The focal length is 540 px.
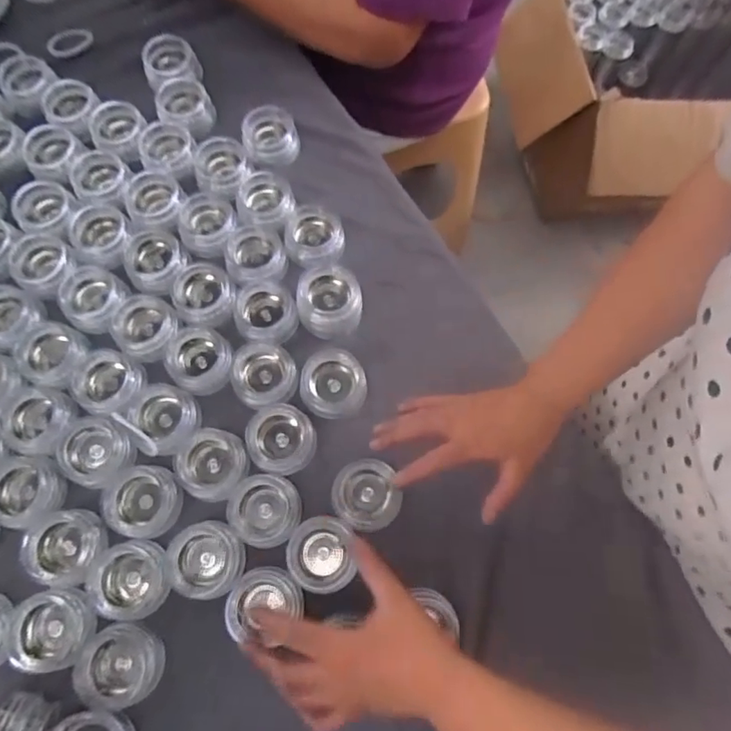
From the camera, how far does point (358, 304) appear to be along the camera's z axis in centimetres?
53.6

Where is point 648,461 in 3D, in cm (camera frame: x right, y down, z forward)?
(23.3, 7.9, 44.1)

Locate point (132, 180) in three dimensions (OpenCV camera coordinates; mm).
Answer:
(-255, -202, 587)

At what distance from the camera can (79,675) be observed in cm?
42.8

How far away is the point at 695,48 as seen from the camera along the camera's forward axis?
1.173m

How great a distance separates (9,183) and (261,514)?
47.6cm

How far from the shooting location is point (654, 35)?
1163mm

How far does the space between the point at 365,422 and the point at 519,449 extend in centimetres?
16.2

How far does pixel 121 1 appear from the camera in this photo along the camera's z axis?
2.301 ft

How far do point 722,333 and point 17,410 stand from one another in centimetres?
55.2

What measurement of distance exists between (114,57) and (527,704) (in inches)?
31.57

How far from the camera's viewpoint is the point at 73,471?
1.596ft

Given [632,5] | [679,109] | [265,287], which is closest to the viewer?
[265,287]

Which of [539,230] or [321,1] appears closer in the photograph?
[321,1]

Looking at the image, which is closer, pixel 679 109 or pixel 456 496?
pixel 456 496

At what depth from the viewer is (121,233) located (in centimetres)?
56.7

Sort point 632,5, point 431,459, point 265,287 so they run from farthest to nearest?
1. point 632,5
2. point 265,287
3. point 431,459

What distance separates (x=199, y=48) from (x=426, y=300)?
43.5cm

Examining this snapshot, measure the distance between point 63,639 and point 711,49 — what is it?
60.85 inches

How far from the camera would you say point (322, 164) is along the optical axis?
2.022 ft

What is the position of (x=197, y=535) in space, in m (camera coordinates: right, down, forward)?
(-0.149, 0.151, 0.476)

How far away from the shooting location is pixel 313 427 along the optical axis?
0.517m
